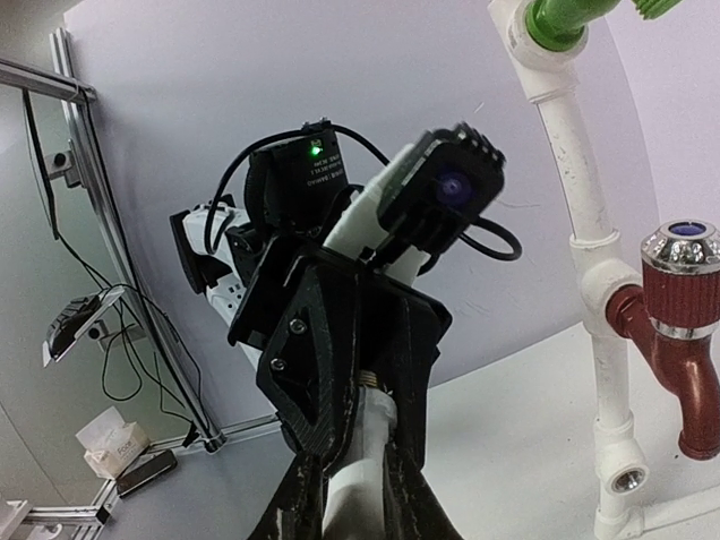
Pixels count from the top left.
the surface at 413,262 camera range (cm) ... 19.5
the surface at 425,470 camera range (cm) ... 49.9
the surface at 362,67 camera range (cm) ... 59.6
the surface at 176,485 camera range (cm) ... 60.3
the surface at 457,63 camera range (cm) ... 60.3
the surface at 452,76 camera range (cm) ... 60.7
